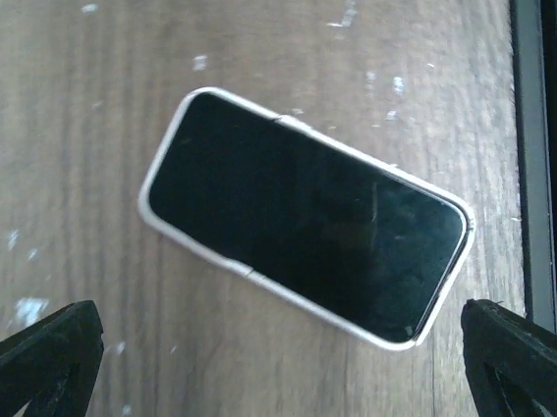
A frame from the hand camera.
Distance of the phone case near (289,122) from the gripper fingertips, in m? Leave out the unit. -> 0.113
